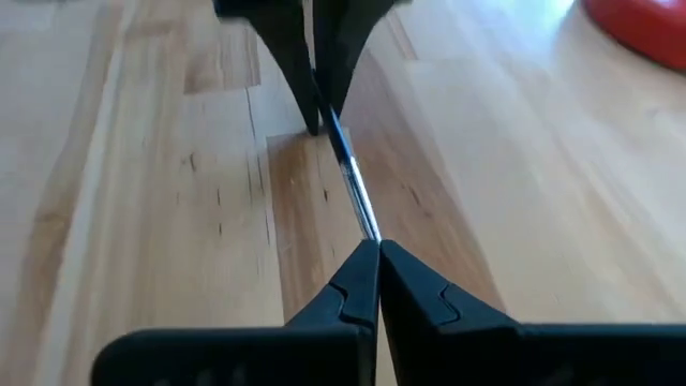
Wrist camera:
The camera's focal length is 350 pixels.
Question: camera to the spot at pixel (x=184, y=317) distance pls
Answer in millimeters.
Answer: 132 millimeters

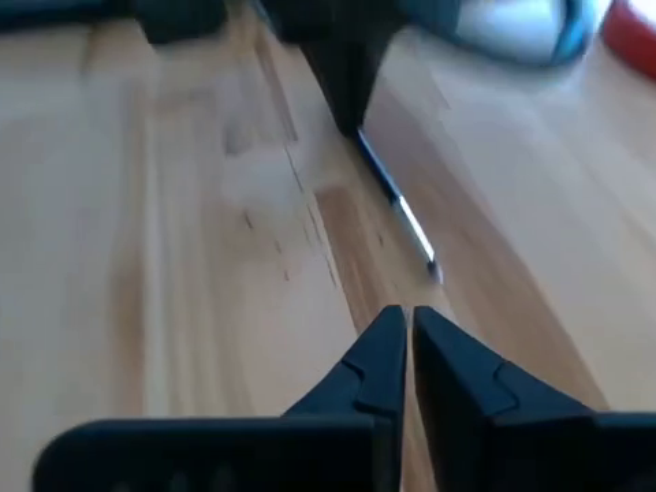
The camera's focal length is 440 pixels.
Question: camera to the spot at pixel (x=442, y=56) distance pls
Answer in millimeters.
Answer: 311 millimeters

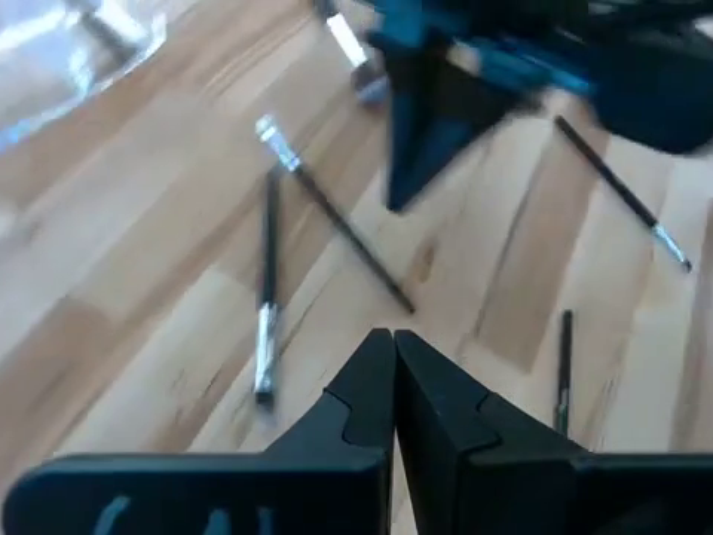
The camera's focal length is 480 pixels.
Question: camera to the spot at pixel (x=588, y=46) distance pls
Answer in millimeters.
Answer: 157 millimeters

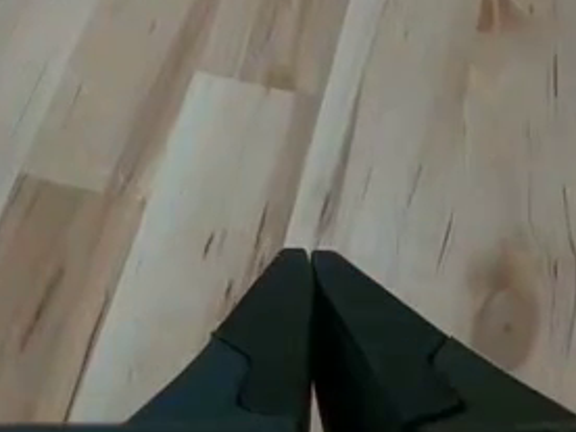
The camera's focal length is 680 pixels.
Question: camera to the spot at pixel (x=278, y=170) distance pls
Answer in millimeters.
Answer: 211 millimeters

